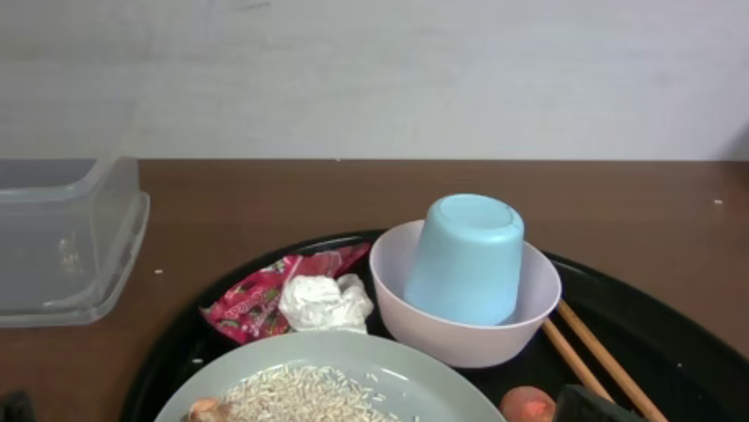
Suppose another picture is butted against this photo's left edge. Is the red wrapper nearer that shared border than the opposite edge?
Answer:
Yes
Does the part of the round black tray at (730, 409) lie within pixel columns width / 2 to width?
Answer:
Yes
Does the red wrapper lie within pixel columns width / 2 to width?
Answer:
No
